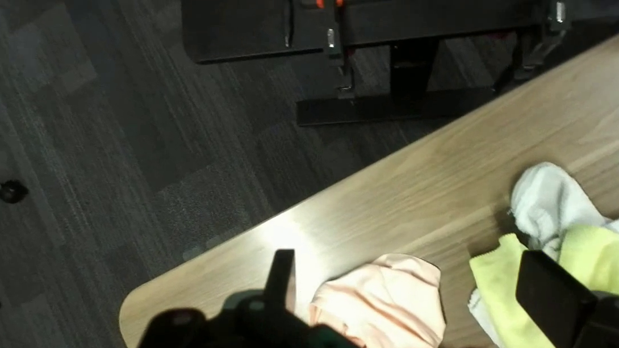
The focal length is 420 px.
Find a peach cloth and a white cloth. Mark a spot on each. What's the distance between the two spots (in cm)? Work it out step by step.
Peach cloth: pixel (377, 304), depth ≈ 48.6 cm
White cloth: pixel (551, 206), depth ≈ 46.7 cm
Difference across the image ≈ 22.5 cm
Depth difference = 48.6 − 46.7 = 1.9 cm
Straight-line distance = √(difference across the image² + depth difference²) = √(22.5² + 1.9²) = 22.6 cm
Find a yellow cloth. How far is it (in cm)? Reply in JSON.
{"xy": [597, 259], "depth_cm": 43.4}
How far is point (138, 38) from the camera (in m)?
1.323
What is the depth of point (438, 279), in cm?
49.7
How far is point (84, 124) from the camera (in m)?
1.355
